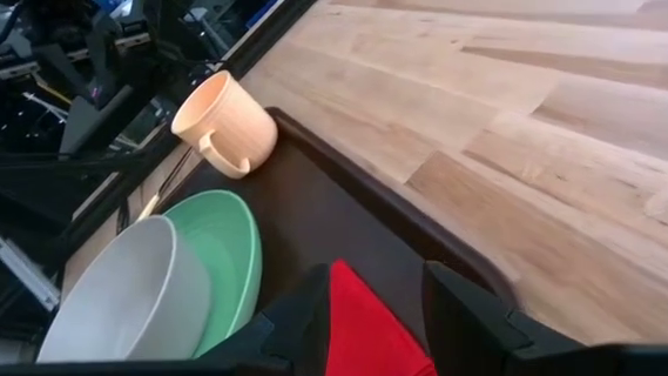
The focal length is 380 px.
Prompt: Please report the distance between the fingertips and the cup located at 222,122.
A) 65.3 inches B) 22.0 inches C) 12.8 inches D) 37.9 inches
Response: C

